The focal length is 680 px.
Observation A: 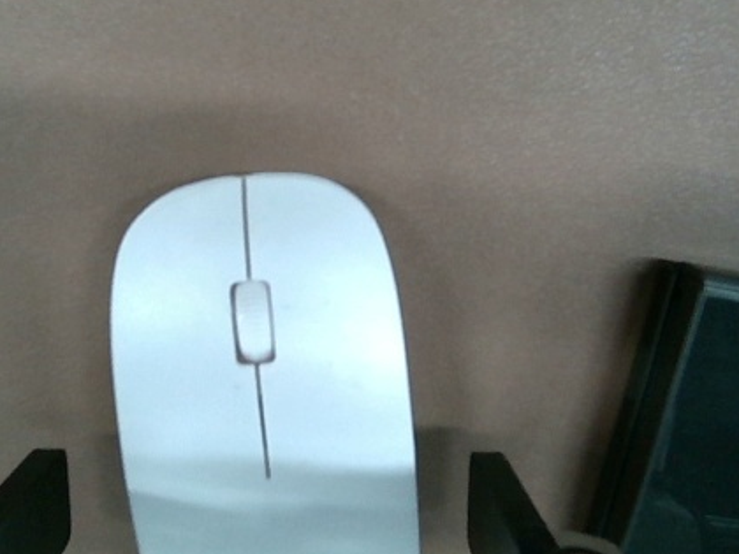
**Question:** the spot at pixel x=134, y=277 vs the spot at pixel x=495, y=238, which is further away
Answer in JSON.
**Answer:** {"value": "spot at pixel x=495, y=238"}

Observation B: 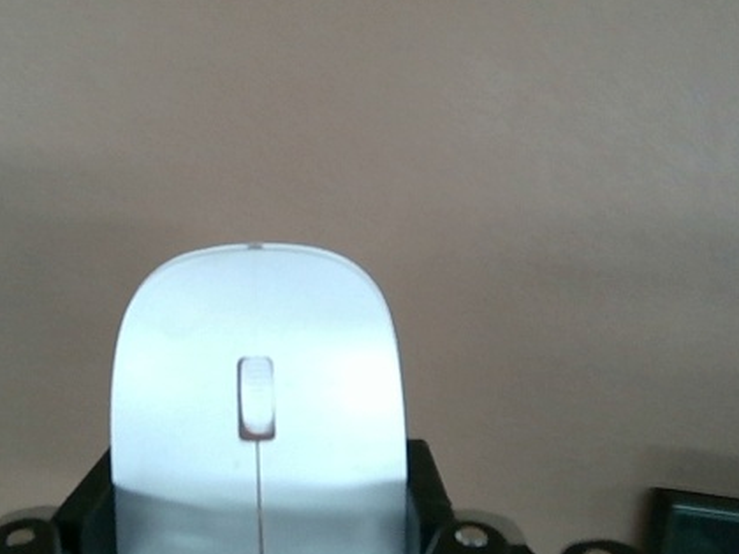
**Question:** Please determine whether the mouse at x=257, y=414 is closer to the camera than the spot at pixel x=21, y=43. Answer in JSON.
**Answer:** {"value": true}

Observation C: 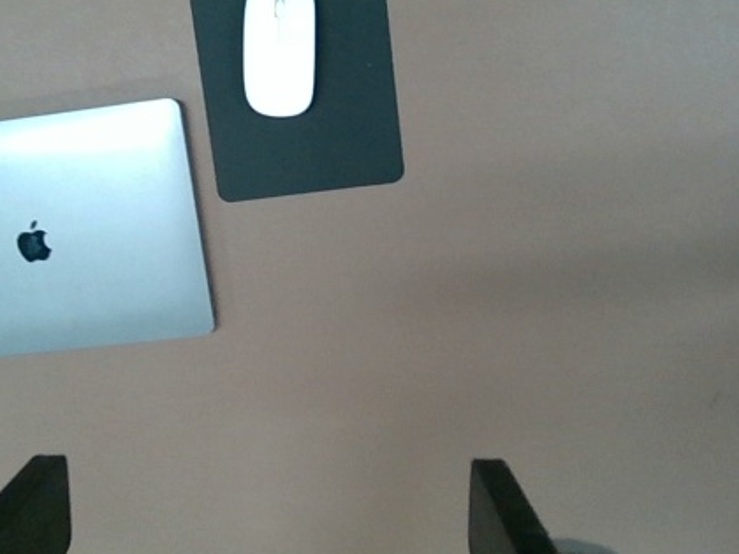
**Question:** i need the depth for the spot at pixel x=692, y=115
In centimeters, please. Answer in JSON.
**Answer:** {"value_cm": 59.5}

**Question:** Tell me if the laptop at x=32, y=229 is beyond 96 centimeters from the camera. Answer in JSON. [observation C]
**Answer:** {"value": false}

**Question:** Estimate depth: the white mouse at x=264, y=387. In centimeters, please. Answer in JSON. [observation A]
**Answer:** {"value_cm": 12.5}

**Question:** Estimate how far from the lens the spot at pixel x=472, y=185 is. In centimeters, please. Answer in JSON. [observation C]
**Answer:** {"value_cm": 60.1}

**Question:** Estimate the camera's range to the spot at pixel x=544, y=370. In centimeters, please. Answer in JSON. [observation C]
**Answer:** {"value_cm": 64.5}

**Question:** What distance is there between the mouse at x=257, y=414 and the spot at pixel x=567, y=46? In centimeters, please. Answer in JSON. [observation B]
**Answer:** {"value_cm": 22.4}

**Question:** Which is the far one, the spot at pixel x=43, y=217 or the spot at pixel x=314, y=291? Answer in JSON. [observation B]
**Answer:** {"value": "spot at pixel x=43, y=217"}

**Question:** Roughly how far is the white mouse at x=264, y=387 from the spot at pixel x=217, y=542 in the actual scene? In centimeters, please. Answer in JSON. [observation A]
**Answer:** {"value_cm": 3.3}

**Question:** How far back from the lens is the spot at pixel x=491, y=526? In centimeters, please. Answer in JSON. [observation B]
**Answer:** {"value_cm": 12.2}

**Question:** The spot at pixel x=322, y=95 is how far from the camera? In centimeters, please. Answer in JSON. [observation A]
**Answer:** {"value_cm": 13.5}

